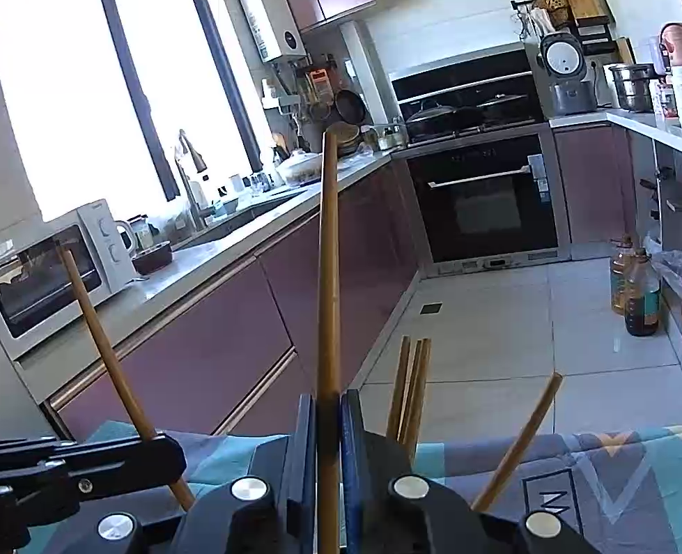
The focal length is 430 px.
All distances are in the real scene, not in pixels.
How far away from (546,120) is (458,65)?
749 millimetres

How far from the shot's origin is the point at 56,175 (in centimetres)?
132.3

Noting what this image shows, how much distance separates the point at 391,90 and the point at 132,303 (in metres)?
2.500

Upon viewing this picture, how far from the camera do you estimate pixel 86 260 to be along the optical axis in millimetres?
919

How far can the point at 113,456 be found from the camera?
4.91 inches

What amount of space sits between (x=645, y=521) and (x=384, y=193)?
7.214 feet

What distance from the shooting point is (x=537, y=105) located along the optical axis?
218.3 cm

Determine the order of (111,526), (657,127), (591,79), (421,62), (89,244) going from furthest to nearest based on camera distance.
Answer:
1. (421,62)
2. (591,79)
3. (657,127)
4. (89,244)
5. (111,526)

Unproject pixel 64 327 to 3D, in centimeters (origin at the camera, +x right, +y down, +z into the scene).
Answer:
(-66.7, 11.5, 87.5)

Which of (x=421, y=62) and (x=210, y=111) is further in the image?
(x=421, y=62)

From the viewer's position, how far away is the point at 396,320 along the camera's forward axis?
223.5 centimetres

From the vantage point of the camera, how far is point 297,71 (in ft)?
8.881

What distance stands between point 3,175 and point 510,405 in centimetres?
186.9

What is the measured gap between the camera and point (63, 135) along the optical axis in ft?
4.457

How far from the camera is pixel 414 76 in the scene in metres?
2.607

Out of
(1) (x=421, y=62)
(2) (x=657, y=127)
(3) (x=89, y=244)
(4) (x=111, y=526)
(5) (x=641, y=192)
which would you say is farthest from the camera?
(1) (x=421, y=62)

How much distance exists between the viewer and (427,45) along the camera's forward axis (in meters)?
2.569

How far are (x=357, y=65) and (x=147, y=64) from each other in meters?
1.505

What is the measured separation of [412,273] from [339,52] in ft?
5.457

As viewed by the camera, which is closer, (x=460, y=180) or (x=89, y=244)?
(x=89, y=244)

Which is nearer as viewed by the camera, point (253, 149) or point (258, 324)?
point (258, 324)

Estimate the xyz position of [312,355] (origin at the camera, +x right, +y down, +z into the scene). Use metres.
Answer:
(-0.095, 0.262, 1.422)

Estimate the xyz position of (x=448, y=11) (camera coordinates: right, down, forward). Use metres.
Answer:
(0.726, -1.779, 2.404)
